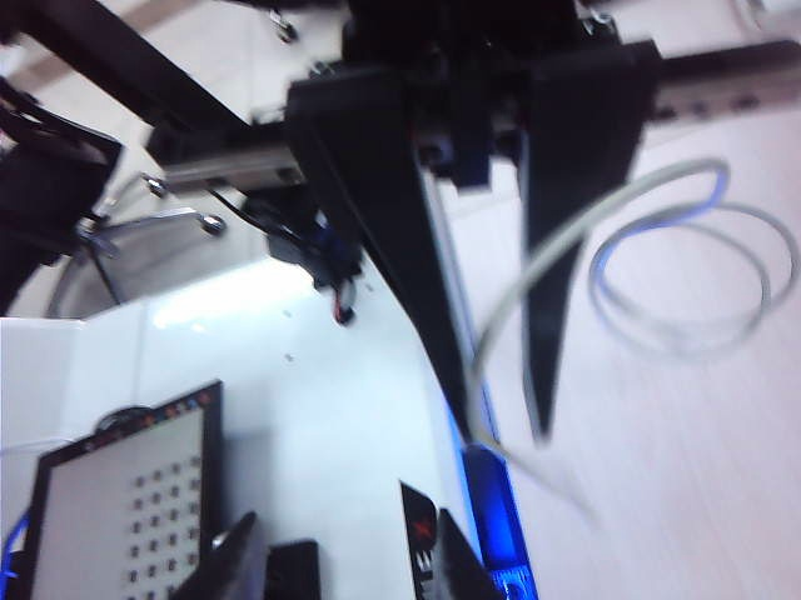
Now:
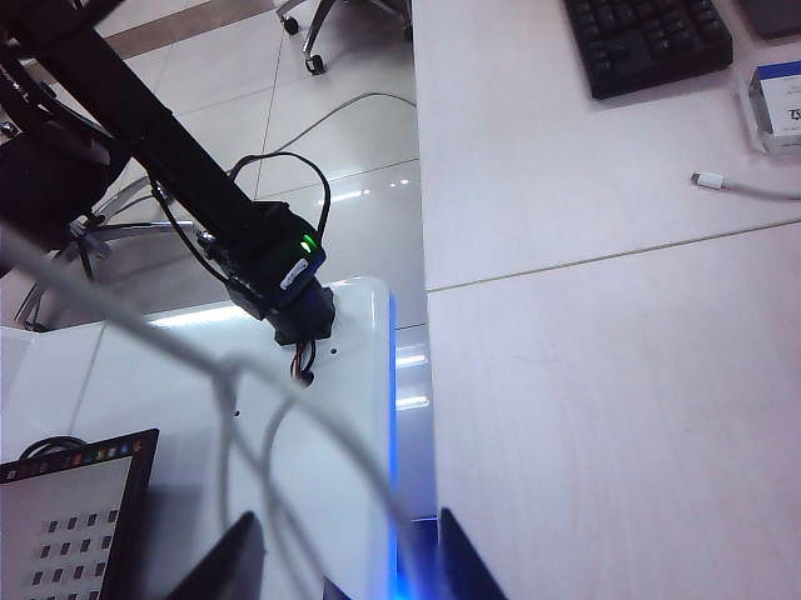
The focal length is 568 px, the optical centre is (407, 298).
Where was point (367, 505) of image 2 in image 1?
[427, 417]
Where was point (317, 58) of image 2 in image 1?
[288, 26]
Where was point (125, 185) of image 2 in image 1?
[122, 184]
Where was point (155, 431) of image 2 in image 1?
[219, 383]
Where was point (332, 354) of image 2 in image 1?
[368, 292]
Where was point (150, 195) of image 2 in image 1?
[147, 190]
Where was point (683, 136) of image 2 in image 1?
[677, 29]
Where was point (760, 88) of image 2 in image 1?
out of view
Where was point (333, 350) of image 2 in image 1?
[369, 287]
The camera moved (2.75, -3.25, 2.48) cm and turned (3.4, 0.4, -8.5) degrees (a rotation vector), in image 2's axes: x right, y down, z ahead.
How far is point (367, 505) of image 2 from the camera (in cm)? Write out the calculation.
Same point in image 1: (427, 417)
Lens distortion: small
Corrected for the turn = (427, 417) rotated by (-3.4, -0.4, 8.5) degrees = (403, 454)
Parallax in y = 454 - 505 = -51 px
Pixels from centre = 454 - 298 = 156 px
Depth = (focal length * move down - pixels from centre * move ahead) / parallax = (568 * (-3.25) - 156 * 2.48) / (-51) = (-1846 - 386.88) / (-51) = -2232.88 / (-51) = 43.8 cm
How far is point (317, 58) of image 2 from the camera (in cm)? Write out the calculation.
Same point in image 1: (288, 26)
Lens distortion: small
Corrected for the turn = (288, 26) rotated by (-3.4, -0.4, 8.5) degrees = (325, 52)
Parallax in x = 325 - 317 = 8 px, too small to triangulate
Estimated depth: about 219.4 cm
